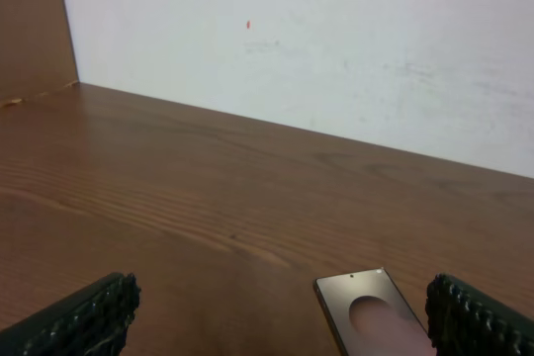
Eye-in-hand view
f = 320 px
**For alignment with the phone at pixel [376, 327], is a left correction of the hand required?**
No.

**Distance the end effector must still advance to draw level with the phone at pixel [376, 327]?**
0.114 meters.

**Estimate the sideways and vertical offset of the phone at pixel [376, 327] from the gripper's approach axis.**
Right by 0.078 meters, down by 0.157 meters.

